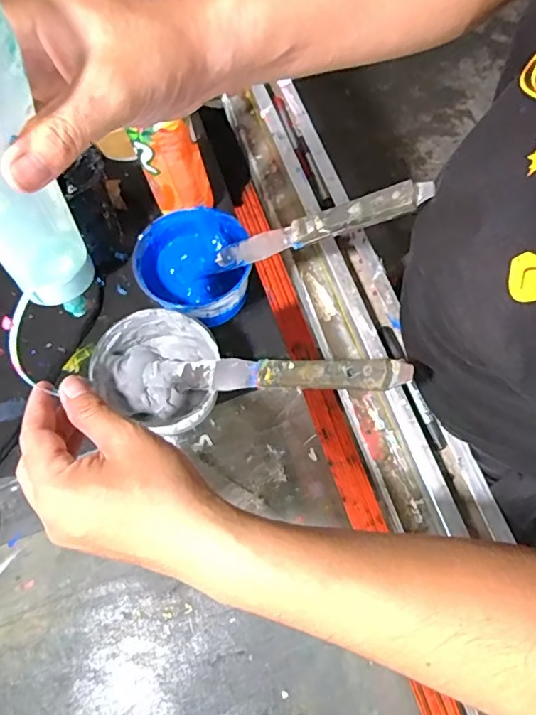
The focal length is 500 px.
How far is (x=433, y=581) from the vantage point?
24.3cm

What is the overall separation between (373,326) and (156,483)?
29.8 cm

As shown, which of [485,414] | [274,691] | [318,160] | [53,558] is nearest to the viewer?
[485,414]

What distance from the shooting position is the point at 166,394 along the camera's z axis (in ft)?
1.595

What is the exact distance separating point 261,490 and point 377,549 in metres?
0.220

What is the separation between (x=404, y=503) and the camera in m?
0.460

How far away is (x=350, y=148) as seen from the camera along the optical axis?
161.6 centimetres

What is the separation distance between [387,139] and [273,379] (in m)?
1.484

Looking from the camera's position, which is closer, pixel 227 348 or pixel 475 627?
pixel 475 627

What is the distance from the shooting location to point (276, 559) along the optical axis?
0.828ft

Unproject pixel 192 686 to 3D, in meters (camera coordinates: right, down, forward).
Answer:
(-0.063, 0.274, 0.418)

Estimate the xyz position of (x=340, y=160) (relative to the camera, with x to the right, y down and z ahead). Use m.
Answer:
(0.235, -0.633, 1.611)

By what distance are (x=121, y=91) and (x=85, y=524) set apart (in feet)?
0.704

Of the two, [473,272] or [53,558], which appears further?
[53,558]

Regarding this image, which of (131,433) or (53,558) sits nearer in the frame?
(131,433)

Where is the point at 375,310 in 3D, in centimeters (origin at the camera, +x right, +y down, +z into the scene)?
(11.5, -5.0, 53.2)

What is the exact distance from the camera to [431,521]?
0.451 m

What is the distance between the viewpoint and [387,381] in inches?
13.32

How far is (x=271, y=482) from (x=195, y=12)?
14.55 inches

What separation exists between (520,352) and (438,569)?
0.121 metres

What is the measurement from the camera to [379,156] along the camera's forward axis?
5.385ft

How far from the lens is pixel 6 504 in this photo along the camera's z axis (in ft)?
1.574

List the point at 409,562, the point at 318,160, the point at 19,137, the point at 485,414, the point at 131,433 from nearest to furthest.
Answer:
the point at 19,137 < the point at 409,562 < the point at 131,433 < the point at 485,414 < the point at 318,160
